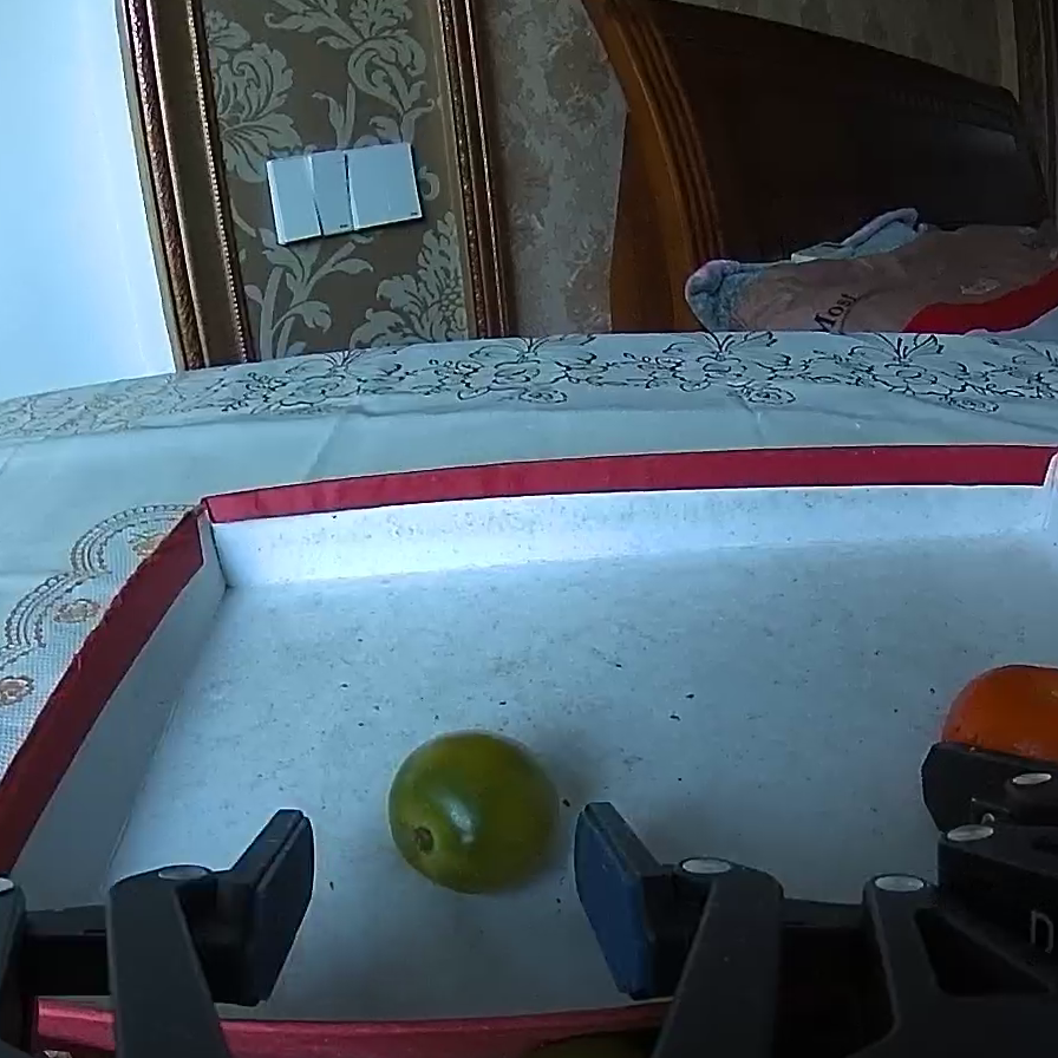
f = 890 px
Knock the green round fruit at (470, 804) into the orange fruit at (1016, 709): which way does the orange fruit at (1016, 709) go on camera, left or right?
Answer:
right
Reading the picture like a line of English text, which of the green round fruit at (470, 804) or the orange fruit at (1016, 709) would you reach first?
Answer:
the green round fruit
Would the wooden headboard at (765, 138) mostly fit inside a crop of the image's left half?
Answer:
no
